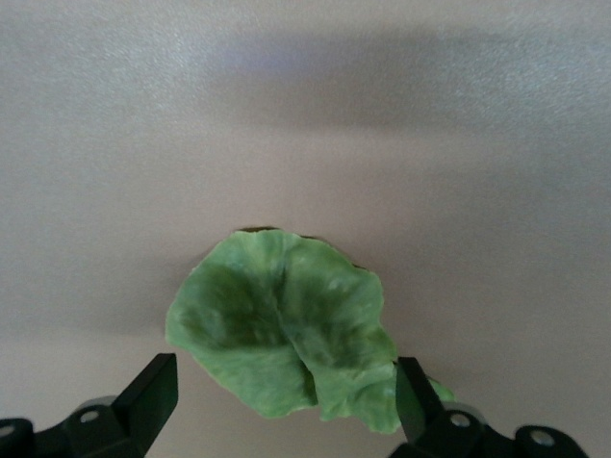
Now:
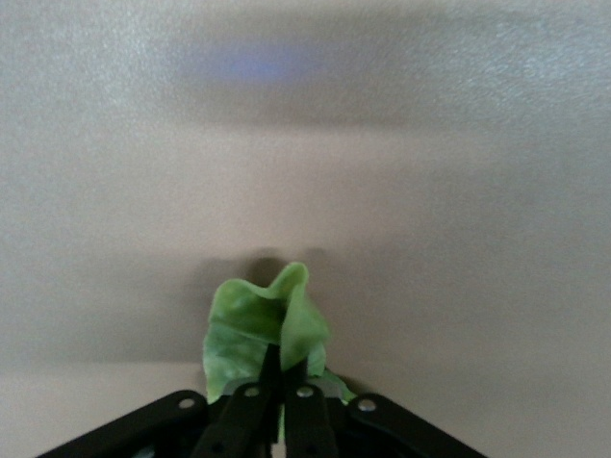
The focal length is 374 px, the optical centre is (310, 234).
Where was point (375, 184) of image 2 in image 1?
[377, 178]
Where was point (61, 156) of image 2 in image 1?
[113, 151]
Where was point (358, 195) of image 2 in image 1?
[362, 188]
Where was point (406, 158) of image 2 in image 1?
[404, 156]
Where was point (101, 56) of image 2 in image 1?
[151, 69]
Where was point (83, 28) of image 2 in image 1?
[138, 47]
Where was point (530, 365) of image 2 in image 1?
[518, 347]
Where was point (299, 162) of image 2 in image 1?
[312, 158]
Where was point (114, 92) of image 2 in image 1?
[160, 98]
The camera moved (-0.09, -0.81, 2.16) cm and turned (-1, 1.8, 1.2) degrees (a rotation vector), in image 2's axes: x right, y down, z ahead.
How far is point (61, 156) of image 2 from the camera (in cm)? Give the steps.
In image 1: (113, 151)
Lens distortion: small
Corrected for the turn = (113, 151) rotated by (1, -1.8, -1.2) degrees = (95, 147)
Shift in x = 95 − 61 = 34 px
Pixels from centre = 95 − 310 = -215 px
Depth = (focal length × move right − pixels from centre × move ahead) ÷ shift = (374 × (-0.09) − (-215) × 2.16) ÷ 34 = (-33.66 − (-464.4)) ÷ 34 = 430.74 ÷ 34 = 12.7 cm
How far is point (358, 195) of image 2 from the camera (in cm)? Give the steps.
In image 1: (362, 188)
Lens distortion: small
Corrected for the turn = (362, 188) rotated by (1, -1.8, -1.2) degrees = (349, 181)
Shift in y = 181 − 195 = -14 px
Pixels from centre = 181 − 234 = -53 px
Depth = (focal length × move down − pixels from centre × move ahead) ÷ shift = (374 × (-0.81) − (-53) × 2.16) ÷ (-14) = (-302.94 − (-114.48)) ÷ (-14) = -188.46 ÷ (-14) = 13.5 cm
